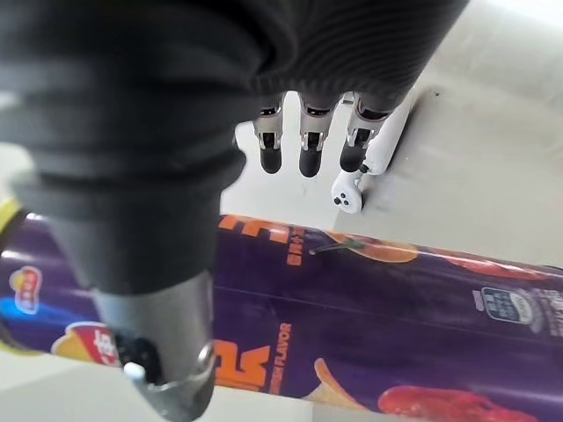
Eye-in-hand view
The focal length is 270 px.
How far does the camera sit from the spot at (x=420, y=391)? Reply in plain English.
Answer: The camera is 8.5 cm from the spot at (x=420, y=391).
Tell me the distance from the viewpoint to the spot at (x=224, y=324). Reply in plain English.
Answer: That's 8.6 cm.
How far does the spot at (x=224, y=324) sit from the spot at (x=269, y=315)? Reply in plain English.
Answer: My estimate is 1.5 cm.
Relative to the camera, is the spot at (x=544, y=324) nearer than the spot at (x=321, y=118)?
Answer: yes
what is distance of the spot at (x=269, y=315) to the camera
Reply in plain English.
Answer: Looks like 8.6 cm.
What's the depth to the spot at (x=186, y=80)? Reply in plain English.
Answer: The depth is 4.4 cm.
At what distance from the camera does the spot at (x=97, y=232) appear? Reply in plain English.
Answer: Looks like 5.0 cm.
